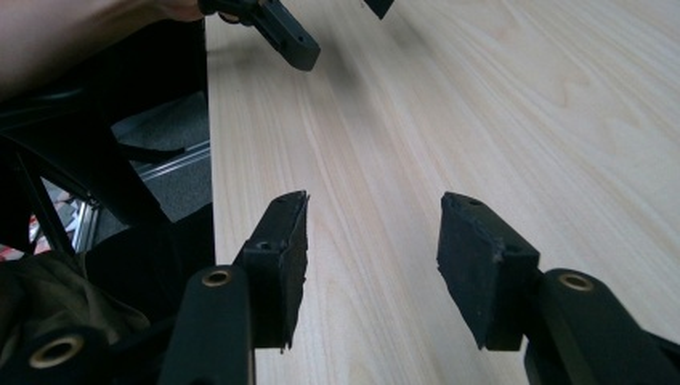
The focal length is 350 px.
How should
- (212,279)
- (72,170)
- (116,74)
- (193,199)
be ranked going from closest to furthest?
1. (212,279)
2. (116,74)
3. (72,170)
4. (193,199)

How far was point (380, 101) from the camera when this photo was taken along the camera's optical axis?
259mm

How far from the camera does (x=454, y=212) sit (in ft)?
0.298

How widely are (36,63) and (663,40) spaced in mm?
471

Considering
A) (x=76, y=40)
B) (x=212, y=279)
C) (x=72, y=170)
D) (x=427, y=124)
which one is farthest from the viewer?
(x=72, y=170)

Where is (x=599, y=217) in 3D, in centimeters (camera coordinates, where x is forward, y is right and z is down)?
(17.2, 12.9, 1.2)

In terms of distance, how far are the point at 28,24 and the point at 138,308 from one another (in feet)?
0.837

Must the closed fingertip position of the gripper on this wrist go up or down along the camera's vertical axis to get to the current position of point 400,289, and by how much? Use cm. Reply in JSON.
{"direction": "down", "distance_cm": 4.4}

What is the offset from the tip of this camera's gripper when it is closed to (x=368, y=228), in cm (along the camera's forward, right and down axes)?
(9.2, 0.8, 1.5)

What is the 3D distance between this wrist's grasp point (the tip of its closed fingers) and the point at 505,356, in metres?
0.099

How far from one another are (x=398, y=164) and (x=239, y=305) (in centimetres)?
17.5

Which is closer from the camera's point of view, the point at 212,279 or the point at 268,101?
the point at 212,279

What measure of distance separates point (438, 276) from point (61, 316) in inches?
12.11

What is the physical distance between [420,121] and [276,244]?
0.614 feet

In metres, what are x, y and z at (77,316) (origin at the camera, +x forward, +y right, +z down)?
(0.288, -0.218, 0.104)

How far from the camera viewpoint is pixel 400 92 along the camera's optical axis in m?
0.259

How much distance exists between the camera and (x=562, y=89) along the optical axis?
0.220 m

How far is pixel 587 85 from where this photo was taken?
21.5 cm

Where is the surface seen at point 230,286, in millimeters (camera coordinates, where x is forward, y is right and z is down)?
(67, -21, 18)

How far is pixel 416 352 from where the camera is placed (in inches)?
6.37

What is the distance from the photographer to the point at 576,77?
8.70 inches

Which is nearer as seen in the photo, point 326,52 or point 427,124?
point 427,124

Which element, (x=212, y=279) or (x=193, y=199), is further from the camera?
(x=193, y=199)

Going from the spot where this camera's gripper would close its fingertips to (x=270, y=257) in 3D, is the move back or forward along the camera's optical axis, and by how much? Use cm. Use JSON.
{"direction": "back", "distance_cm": 4.1}

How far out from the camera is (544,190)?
0.187 m

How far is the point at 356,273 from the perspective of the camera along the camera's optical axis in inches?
7.52

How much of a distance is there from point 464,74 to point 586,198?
119 mm
